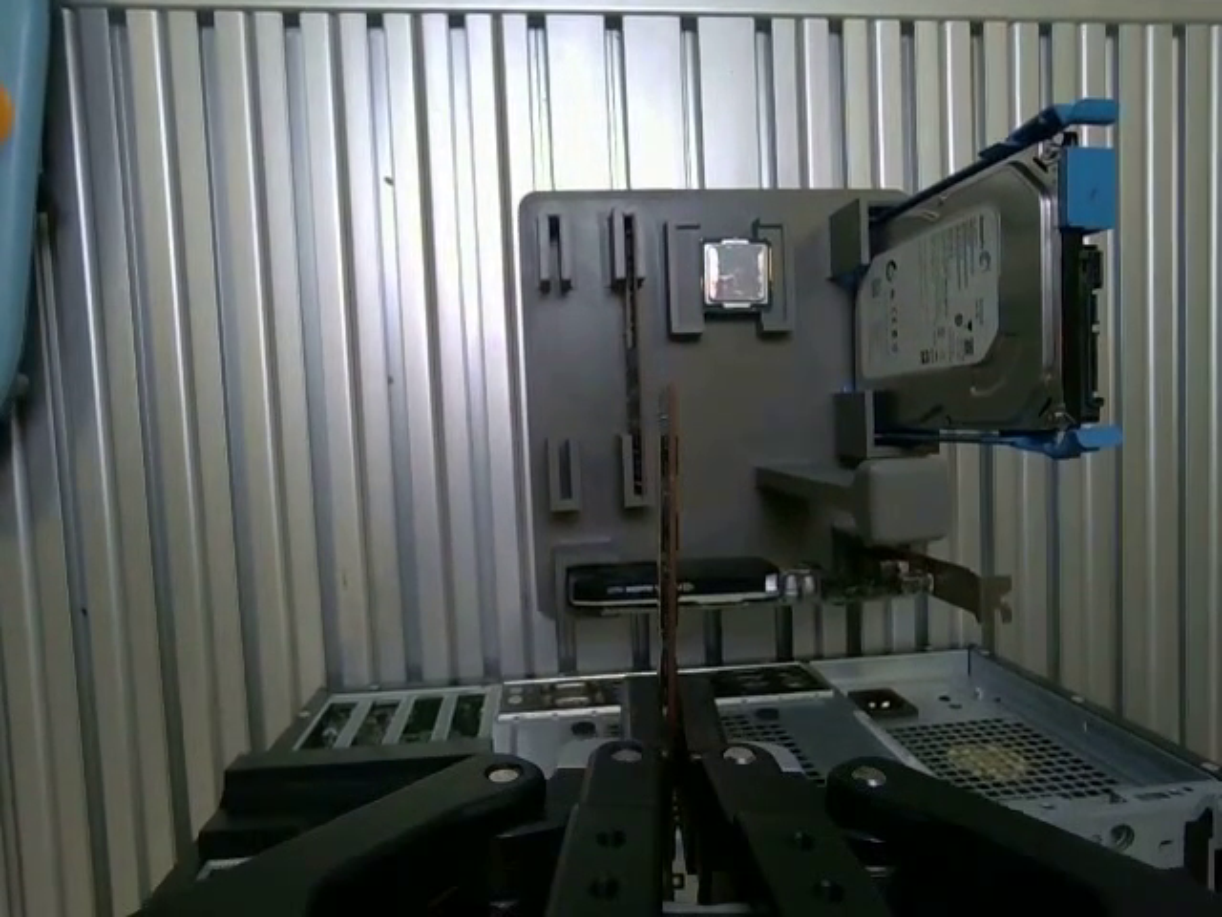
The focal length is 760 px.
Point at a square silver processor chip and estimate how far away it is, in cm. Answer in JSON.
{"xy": [736, 270], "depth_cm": 37.4}
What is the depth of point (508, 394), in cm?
38.3
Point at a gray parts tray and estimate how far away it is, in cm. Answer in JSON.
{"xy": [594, 383], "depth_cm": 38.1}
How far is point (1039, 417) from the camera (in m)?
0.262
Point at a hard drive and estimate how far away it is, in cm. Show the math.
Location: (955, 318)
Endpoints: (976, 173), (980, 427)
Size in the image = sqrt((980 - 976)**2 + (427 - 173)**2) = 254 px
True size ~ 9.7 cm
Depth = focal length * true size / size in the image = 760 * 9.7 / 254 = 29.0 cm
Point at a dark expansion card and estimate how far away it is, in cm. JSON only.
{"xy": [728, 581], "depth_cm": 32.1}
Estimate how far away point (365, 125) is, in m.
0.372
